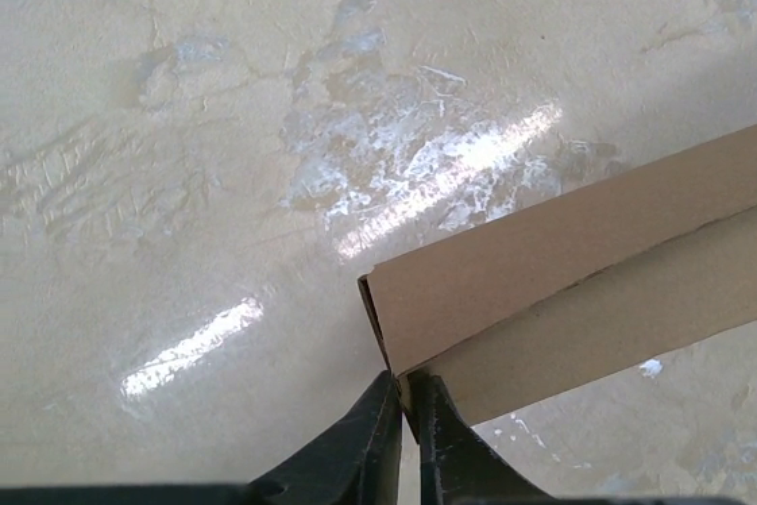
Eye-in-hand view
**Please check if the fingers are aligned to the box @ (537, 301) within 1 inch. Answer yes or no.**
No.

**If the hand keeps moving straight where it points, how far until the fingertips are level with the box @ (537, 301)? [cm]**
Roughly 0.9 centimeters.

